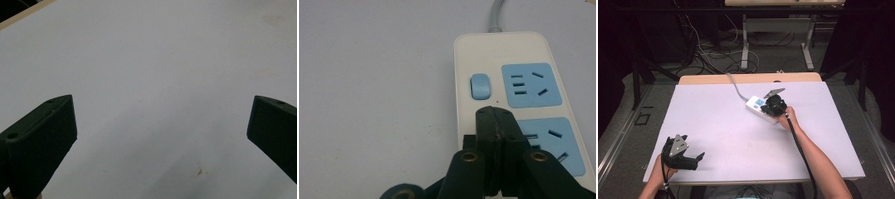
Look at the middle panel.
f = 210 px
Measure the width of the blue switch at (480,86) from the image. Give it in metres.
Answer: 0.012 metres
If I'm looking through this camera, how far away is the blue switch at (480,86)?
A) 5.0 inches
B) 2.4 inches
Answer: A
